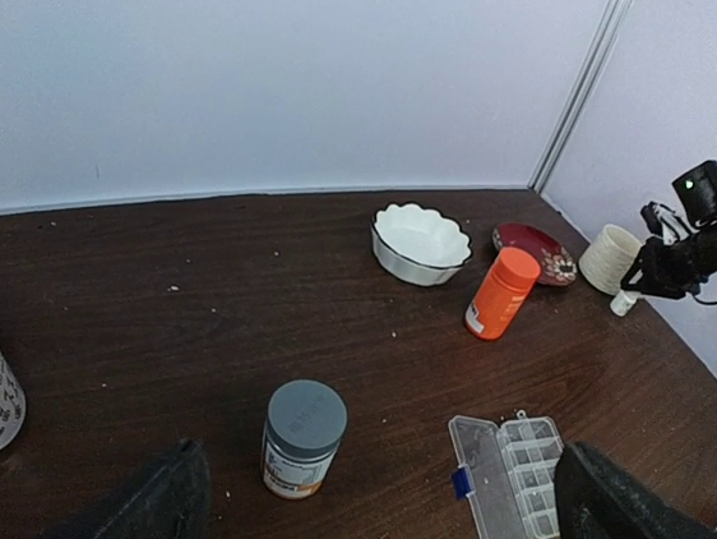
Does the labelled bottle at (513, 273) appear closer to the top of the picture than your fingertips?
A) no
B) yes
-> B)
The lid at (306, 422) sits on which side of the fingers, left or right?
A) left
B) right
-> A)
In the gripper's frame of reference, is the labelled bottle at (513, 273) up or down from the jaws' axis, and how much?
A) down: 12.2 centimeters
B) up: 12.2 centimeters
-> A)
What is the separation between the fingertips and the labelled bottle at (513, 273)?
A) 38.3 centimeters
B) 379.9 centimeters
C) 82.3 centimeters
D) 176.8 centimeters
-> A)
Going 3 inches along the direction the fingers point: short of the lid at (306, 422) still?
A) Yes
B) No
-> A)
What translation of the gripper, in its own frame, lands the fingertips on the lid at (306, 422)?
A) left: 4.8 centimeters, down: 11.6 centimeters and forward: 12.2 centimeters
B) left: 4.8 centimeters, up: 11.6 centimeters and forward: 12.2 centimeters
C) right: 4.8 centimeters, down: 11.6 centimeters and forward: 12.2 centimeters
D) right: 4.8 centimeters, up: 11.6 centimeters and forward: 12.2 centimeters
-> A)
